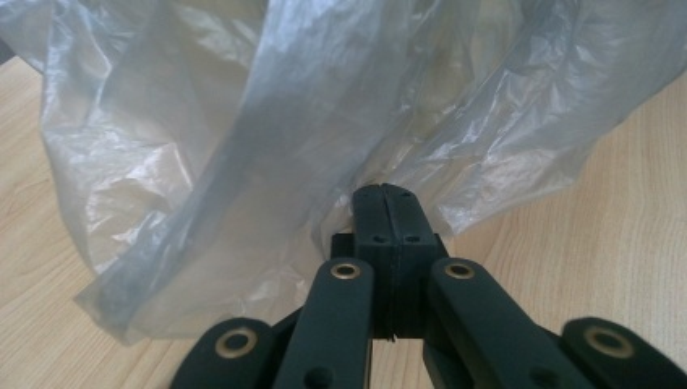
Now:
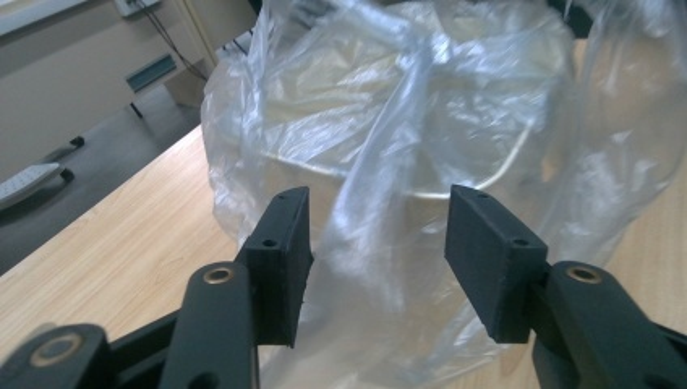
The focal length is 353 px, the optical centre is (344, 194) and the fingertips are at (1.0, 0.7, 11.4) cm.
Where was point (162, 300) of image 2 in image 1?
[17, 235]
